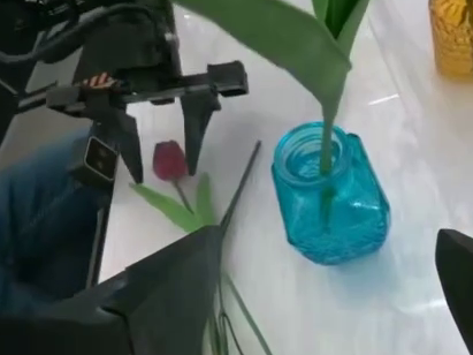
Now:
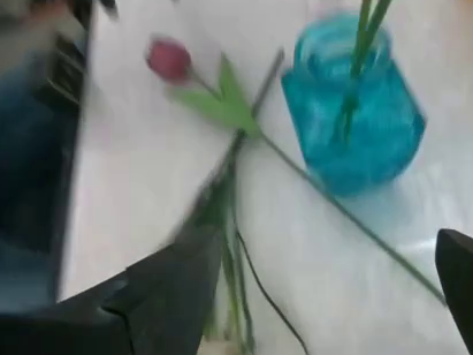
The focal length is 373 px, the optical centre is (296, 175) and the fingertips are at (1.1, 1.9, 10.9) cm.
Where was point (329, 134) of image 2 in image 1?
[309, 218]
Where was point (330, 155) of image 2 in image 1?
[311, 235]
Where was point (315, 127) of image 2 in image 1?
[297, 212]
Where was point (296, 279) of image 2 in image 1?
[286, 346]
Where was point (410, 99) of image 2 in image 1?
[378, 185]
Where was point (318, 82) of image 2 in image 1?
[295, 176]
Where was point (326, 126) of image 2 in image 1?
[306, 211]
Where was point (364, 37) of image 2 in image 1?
[331, 140]
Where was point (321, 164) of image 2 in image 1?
[304, 243]
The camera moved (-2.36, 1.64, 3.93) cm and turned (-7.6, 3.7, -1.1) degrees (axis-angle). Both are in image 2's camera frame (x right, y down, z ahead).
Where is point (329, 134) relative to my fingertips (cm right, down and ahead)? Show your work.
Same point in image 1: (309, 218)
Lens distortion: small
Corrected for the turn = (309, 218) rotated by (7.6, -3.7, 1.1) degrees = (285, 168)
Shift in x = 285 - 329 = -44 px
Pixels from centre = 285 - 296 = -11 px
Depth = (focal length * move right - pixels from centre * move ahead) / shift = (373 * (-2.36) - (-11) * 3.93) / (-44) = (-880.28 - (-43.23)) / (-44) = -837.05 / (-44) = 19.0 cm
Right of the camera = (x - centre x) * depth / focal length = (329 - 296) * 19.0 / 373 = 1.7 cm
Down from the camera = (y - centre y) * depth / focal length = (134 - 175) * 19.0 / 373 = -2.1 cm
Offset = (right, down, depth) - fingertips = (1.7, -2.1, 19.0) - (1.1, 1.9, 10.9) = (0.6, -4.0, 8.1) cm
If I closed now, would that point be between the fingertips? no
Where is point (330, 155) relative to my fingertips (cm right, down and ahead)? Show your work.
Same point in image 1: (311, 235)
Lens distortion: small
Corrected for the turn = (311, 235) rotated by (7.6, -3.7, 1.1) degrees = (286, 185)
Shift in x = 286 - 330 = -44 px
Pixels from centre = 286 - 296 = -10 px
Depth = (focal length * move right - pixels from centre * move ahead) / shift = (373 * (-2.36) - (-10) * 3.93) / (-44) = (-880.28 - (-39.3)) / (-44) = -840.98 / (-44) = 19.1 cm
Right of the camera = (x - centre x) * depth / focal length = (330 - 296) * 19.1 / 373 = 1.7 cm
Down from the camera = (y - centre y) * depth / focal length = (155 - 175) * 19.1 / 373 = -1.0 cm
Offset = (right, down, depth) - fingertips = (1.7, -1.0, 19.1) - (1.1, 1.9, 10.9) = (0.6, -2.9, 8.2) cm
If I closed now, would that point be between the fingertips? no
